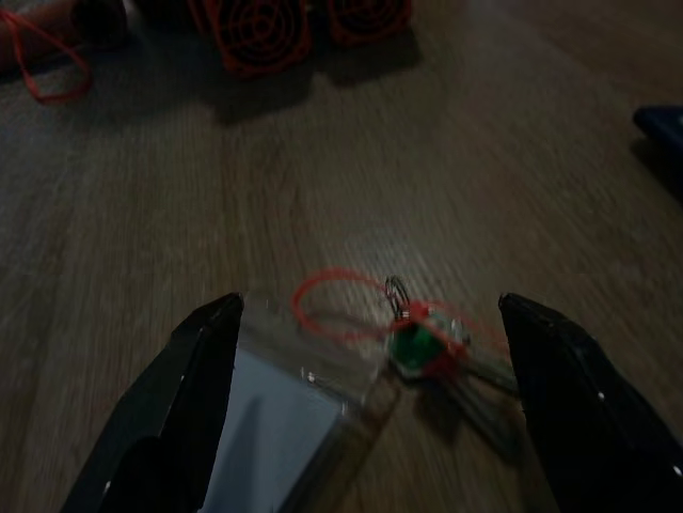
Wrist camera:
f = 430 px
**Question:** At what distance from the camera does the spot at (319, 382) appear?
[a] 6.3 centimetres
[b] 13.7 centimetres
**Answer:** [b] 13.7 centimetres

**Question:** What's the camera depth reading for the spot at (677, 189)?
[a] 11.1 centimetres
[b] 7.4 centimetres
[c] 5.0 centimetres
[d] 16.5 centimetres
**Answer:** [d] 16.5 centimetres

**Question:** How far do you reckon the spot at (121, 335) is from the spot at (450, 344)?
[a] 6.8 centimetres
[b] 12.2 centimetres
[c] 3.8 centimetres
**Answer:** [b] 12.2 centimetres

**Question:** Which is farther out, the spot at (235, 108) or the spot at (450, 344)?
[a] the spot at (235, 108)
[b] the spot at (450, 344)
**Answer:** [a] the spot at (235, 108)

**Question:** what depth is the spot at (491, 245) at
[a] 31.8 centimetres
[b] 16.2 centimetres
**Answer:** [b] 16.2 centimetres

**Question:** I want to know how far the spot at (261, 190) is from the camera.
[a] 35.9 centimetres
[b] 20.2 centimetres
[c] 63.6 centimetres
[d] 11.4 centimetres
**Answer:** [b] 20.2 centimetres

